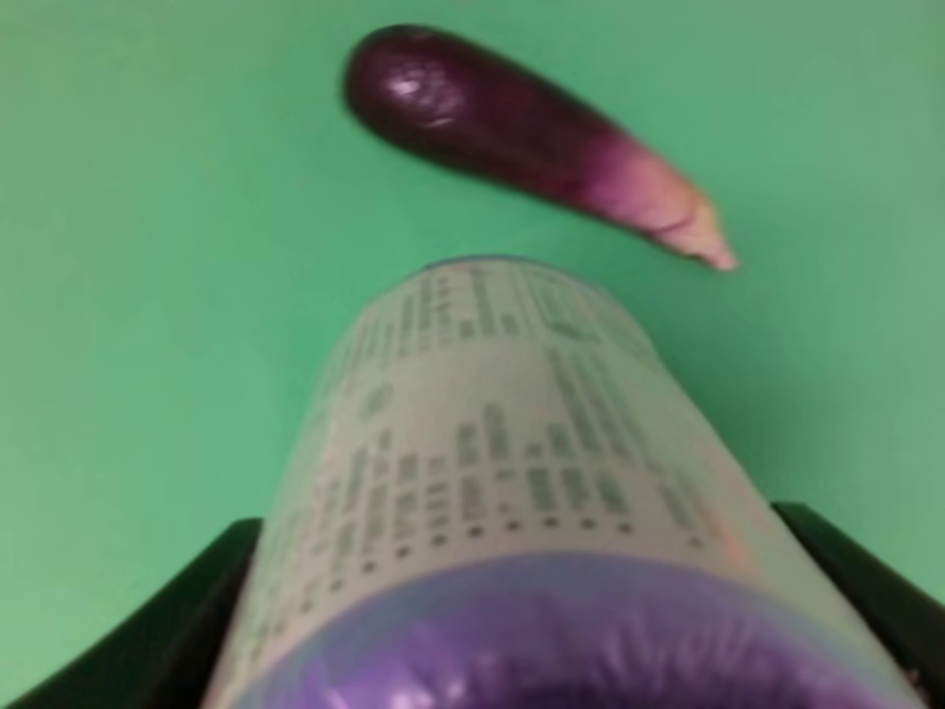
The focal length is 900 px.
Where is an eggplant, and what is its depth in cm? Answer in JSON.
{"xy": [517, 132], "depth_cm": 31.9}
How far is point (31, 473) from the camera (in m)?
0.313
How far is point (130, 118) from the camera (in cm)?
32.2
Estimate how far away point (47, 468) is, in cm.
31.4
